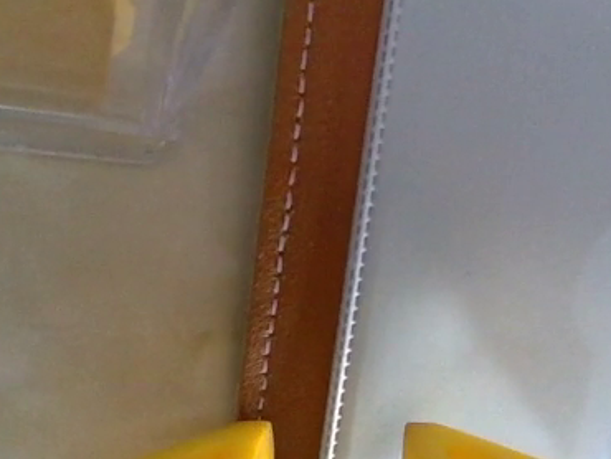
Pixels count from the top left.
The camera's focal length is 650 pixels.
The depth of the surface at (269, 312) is 3.6in.
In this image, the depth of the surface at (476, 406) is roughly 4.1in.
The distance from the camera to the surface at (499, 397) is 4.1in.
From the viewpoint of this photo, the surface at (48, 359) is 3.4in away.
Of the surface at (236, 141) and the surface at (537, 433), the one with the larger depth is the surface at (537, 433).
